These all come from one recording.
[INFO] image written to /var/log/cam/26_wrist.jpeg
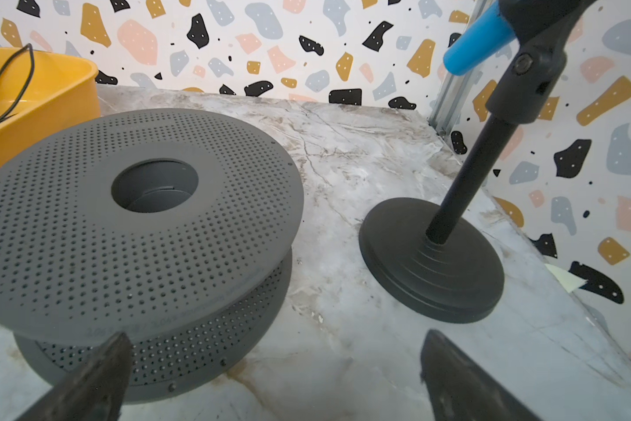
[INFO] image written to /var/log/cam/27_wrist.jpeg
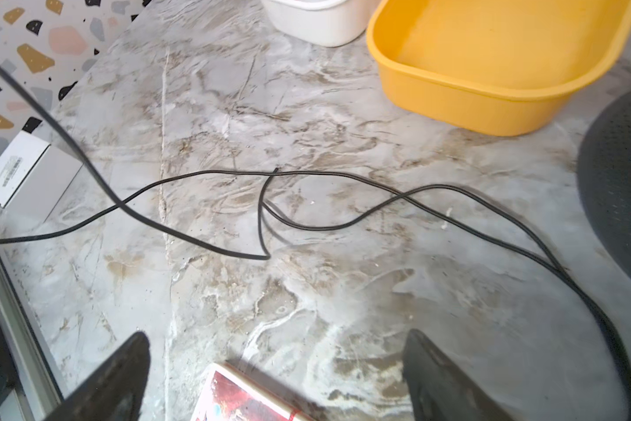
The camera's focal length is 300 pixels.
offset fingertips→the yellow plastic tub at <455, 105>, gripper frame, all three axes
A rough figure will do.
right 14 centimeters, up 3 centimeters, forward 17 centimeters
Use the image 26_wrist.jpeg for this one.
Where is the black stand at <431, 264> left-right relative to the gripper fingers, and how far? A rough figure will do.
right 12 centimeters
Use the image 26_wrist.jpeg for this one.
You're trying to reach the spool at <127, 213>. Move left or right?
left
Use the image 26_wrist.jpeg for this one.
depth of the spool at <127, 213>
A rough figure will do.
approximately 17 centimeters
